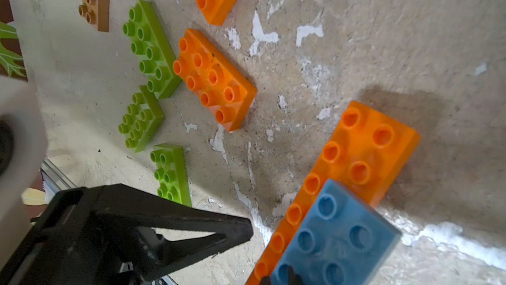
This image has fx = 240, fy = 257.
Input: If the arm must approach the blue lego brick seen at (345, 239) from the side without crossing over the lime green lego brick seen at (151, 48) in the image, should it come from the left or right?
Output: right
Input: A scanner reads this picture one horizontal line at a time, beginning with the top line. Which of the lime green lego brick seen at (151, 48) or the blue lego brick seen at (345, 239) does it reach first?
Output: the lime green lego brick
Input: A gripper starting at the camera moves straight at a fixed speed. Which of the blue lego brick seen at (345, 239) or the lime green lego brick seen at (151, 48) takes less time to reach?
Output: the blue lego brick
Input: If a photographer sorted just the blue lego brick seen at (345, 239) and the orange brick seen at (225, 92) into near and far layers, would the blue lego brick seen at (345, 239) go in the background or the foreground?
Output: the foreground
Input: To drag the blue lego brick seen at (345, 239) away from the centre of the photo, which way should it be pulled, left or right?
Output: right
